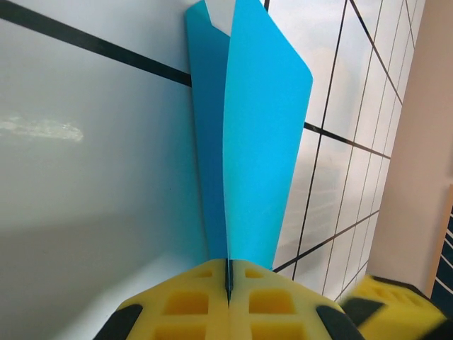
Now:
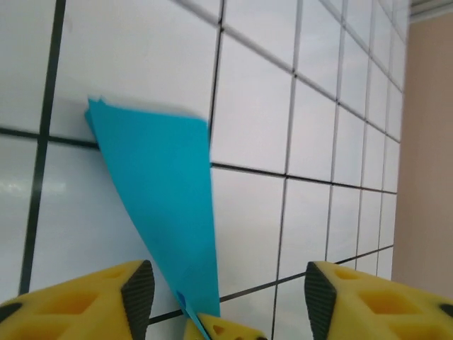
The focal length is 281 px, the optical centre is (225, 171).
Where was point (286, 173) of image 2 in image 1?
[322, 128]
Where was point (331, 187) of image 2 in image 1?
[352, 148]
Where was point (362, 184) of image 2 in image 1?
[372, 147]
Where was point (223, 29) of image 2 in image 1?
out of view
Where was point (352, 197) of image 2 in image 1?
[364, 159]
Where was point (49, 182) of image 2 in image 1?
out of view
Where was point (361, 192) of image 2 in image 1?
[370, 155]
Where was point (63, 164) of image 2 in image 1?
[17, 70]
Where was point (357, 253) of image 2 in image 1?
[357, 219]
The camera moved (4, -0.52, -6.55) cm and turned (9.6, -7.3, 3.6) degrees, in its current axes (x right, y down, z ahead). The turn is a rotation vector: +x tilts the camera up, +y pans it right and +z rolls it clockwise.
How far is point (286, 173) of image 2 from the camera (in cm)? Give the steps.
Same point in image 1: (322, 128)
Lens distortion: small
Corrected for the turn = (322, 128) rotated by (-9.6, 7.3, -3.6) degrees = (361, 167)
Shift in x = 361 - 286 = 75 px
Pixels from centre = 361 - 225 = 136 px
Depth = (focal length · move right - pixels from centre · move ahead) / shift = (281 · 4 - 136 · (-6.55)) / 75 = (1124 - (-890.8)) / 75 = 2014.8 / 75 = 26.9 cm
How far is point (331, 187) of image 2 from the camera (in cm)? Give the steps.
Same point in image 1: (352, 148)
Lens distortion: small
Corrected for the turn = (352, 148) rotated by (-9.6, 7.3, -3.6) degrees = (397, 186)
Shift in x = 397 - 331 = 66 px
Pixels from centre = 397 - 225 = 172 px
Depth = (focal length · move right - pixels from centre · move ahead) / shift = (281 · 4 - 172 · (-6.55)) / 66 = (1124 - (-1126.6)) / 66 = 2250.6 / 66 = 34.1 cm
